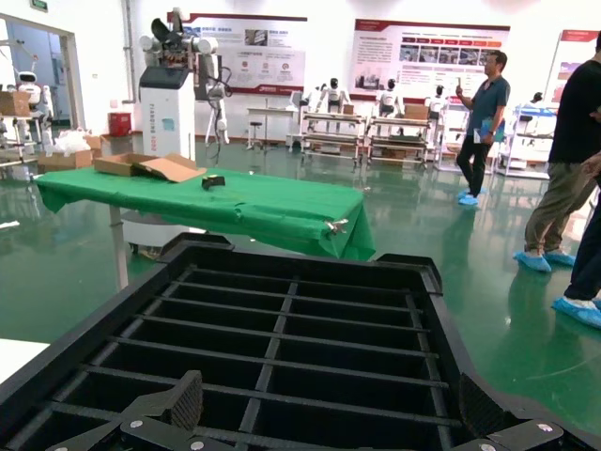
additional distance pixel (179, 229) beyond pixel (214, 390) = 2.02 m
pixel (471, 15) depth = 5.71 m
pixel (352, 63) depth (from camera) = 6.17 m
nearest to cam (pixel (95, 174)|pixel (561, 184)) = pixel (95, 174)
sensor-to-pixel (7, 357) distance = 0.48 m
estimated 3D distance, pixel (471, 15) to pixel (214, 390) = 6.98 m
